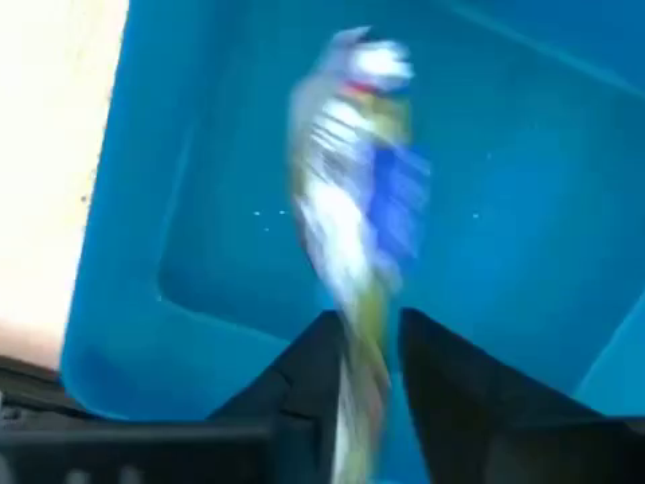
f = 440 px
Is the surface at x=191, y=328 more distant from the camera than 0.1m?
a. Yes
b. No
a.
